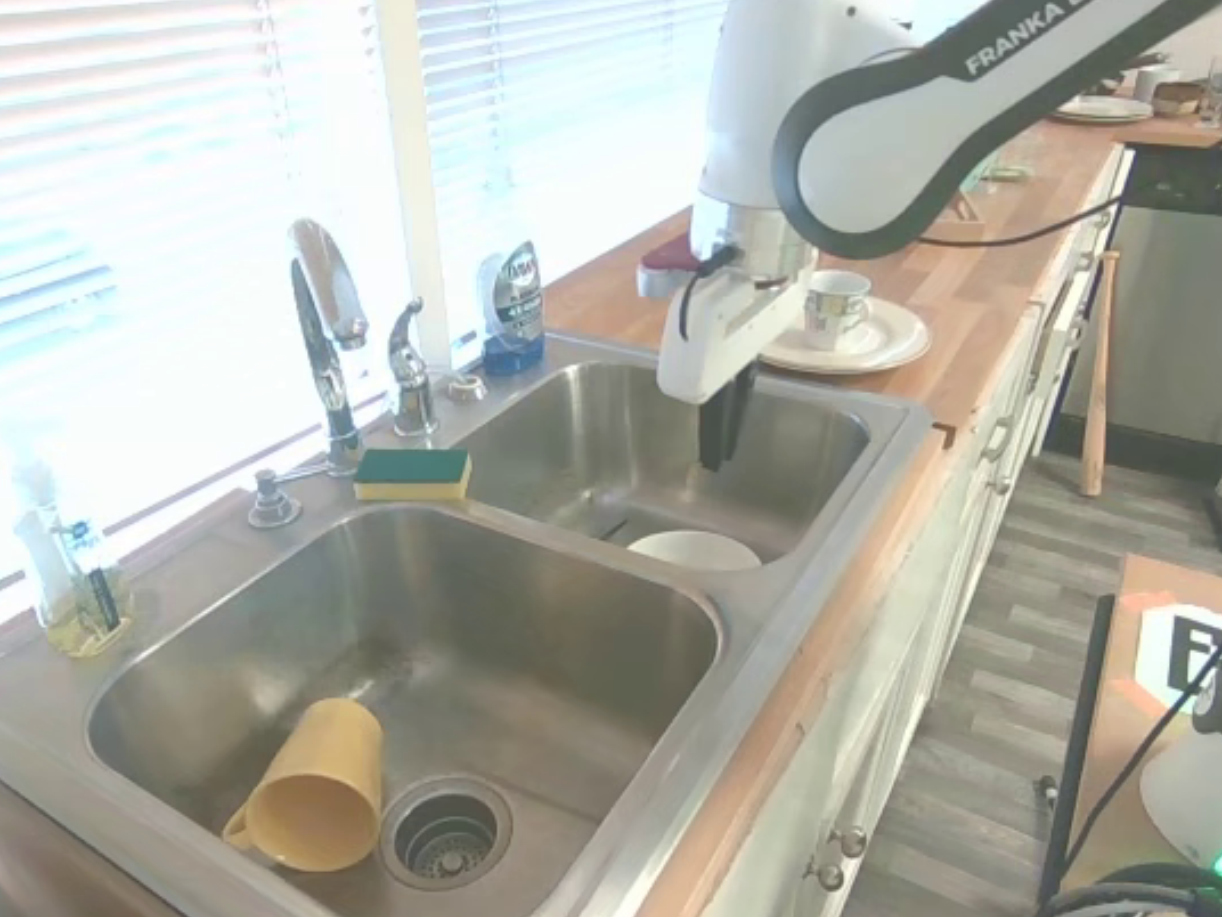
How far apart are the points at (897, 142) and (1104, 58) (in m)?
0.096
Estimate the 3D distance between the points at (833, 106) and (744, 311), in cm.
18.5
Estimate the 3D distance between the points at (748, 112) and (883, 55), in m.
0.084
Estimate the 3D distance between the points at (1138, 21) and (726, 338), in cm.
28.7
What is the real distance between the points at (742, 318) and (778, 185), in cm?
13.6
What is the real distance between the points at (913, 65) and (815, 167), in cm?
6.6
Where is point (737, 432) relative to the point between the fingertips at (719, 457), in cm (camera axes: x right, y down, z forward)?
1.4, -2.1, -0.7
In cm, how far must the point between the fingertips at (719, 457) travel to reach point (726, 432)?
4.6
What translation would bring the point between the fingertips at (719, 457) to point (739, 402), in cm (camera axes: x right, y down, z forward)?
1.3, -4.4, -2.1
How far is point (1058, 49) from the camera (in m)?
0.433
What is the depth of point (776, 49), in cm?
55.0
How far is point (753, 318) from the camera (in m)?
0.668
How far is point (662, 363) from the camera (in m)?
0.630
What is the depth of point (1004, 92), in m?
0.448
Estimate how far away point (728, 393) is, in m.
0.693
